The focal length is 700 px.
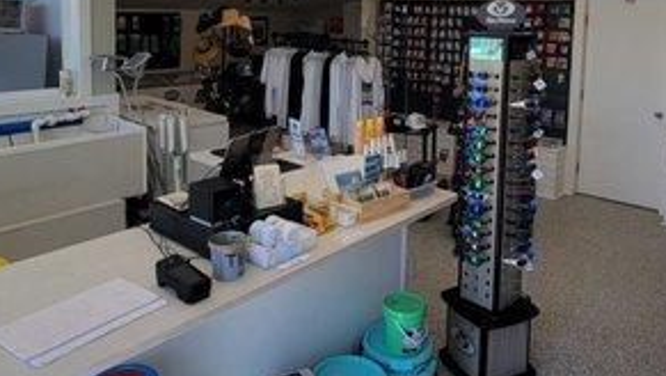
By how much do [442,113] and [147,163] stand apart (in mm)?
3555

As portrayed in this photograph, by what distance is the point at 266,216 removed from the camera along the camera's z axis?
238cm

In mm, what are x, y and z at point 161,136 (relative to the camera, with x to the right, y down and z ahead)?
(-1136, -342, 4644)

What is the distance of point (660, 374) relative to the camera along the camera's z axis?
3.38 meters

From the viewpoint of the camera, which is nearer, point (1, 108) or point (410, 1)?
point (1, 108)

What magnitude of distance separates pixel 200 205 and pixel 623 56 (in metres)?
4.98

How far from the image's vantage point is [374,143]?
2.99m

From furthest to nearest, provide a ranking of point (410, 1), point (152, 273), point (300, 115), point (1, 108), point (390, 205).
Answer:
1. point (410, 1)
2. point (300, 115)
3. point (1, 108)
4. point (390, 205)
5. point (152, 273)

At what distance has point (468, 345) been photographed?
3.23 meters

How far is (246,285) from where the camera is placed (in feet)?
6.72

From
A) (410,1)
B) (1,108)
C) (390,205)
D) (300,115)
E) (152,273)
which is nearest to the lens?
(152,273)

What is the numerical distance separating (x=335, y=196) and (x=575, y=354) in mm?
1702

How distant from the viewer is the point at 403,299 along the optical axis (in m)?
2.87

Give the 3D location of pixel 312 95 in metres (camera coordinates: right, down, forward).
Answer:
(-0.17, -0.76, 5.76)

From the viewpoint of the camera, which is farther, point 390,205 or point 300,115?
point 300,115

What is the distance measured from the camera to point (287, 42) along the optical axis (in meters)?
6.82

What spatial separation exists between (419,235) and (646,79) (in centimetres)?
250

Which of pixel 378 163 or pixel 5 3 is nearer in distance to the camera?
pixel 378 163

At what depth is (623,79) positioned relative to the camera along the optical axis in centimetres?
613

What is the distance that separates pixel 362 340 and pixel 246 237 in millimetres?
980

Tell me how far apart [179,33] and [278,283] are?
4799 millimetres

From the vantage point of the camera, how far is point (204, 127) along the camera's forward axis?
16.1 feet

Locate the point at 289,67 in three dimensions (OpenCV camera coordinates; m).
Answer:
(-0.37, -1.03, 5.98)
